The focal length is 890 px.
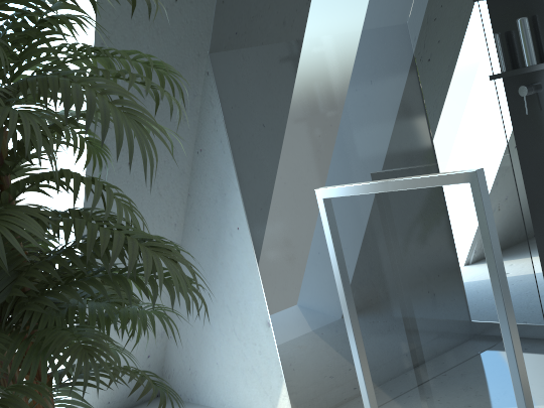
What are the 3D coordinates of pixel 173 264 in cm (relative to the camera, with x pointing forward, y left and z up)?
(153, 16, -10)

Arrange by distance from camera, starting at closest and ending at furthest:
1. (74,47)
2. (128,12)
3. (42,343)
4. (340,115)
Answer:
(42,343), (74,47), (340,115), (128,12)

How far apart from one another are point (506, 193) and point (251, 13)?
1.10m

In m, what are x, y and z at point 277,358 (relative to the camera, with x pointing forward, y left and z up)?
(3.24, -0.02, -0.55)

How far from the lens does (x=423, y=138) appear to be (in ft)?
7.87

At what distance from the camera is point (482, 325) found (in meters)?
2.39

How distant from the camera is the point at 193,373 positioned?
3771mm

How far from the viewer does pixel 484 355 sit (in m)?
2.41

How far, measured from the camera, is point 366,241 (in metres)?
2.69

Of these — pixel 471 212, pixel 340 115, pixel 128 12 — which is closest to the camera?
pixel 471 212

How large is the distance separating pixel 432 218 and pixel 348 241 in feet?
1.27

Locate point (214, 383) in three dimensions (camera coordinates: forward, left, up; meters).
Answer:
(3.65, 0.23, -0.72)

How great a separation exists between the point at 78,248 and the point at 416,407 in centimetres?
144

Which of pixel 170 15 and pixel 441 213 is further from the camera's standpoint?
pixel 170 15

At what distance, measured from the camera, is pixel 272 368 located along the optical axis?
3278 mm

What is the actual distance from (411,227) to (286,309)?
0.75 meters

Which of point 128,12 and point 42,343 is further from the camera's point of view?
point 128,12

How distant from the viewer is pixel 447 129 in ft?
7.62

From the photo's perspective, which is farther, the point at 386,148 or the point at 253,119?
the point at 253,119

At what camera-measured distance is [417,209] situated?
2.48 m

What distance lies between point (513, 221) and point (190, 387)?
2.00m

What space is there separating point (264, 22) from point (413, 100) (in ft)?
2.19

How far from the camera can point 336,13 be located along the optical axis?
2.56 metres
